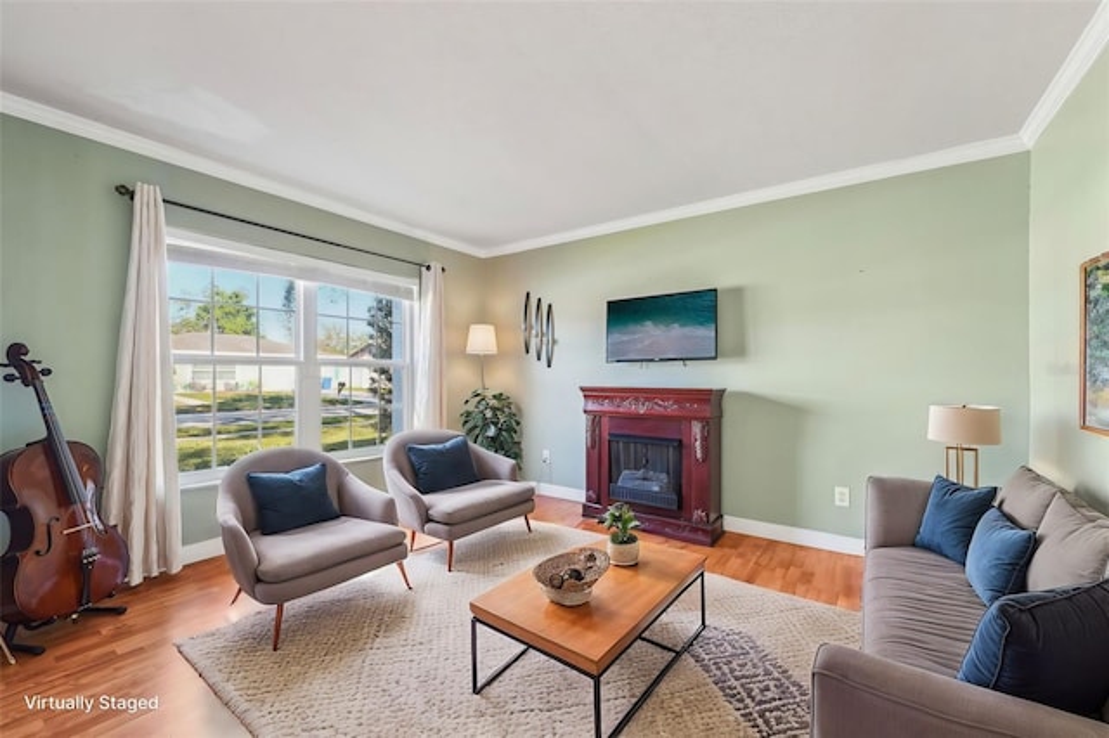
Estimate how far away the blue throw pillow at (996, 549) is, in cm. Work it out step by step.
Opposite edges: (1007, 517), (986, 605)
Real span ≈ 31.9 cm
Span in the image = sqrt((1007 - 986)^2 + (605 - 517)^2) = 90 px
Focal length ≈ 470 px
Distance = focal length * real span / span in the image = 470 * 31.9 / 90 = 166.6 cm
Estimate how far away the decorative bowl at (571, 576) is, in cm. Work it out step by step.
Opposite edges: (532, 569), (608, 569)
Real span ≈ 29.9 cm
Span in the image = 608 - 532 = 76 px
Distance = focal length * real span / span in the image = 470 * 29.9 / 76 = 184.9 cm
